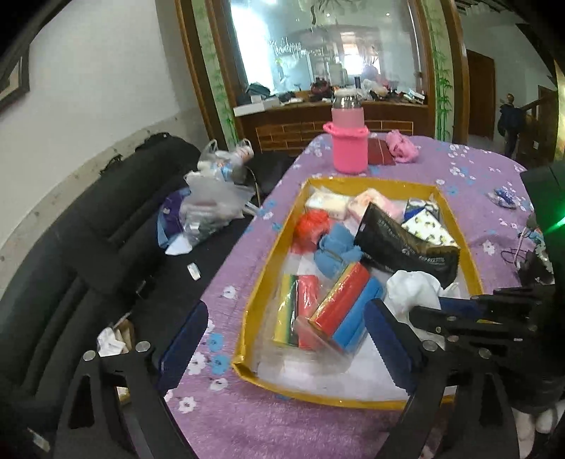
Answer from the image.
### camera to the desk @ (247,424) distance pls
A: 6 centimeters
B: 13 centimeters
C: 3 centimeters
B

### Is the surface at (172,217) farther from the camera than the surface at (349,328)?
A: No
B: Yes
B

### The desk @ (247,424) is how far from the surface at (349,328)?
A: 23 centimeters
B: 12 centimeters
B

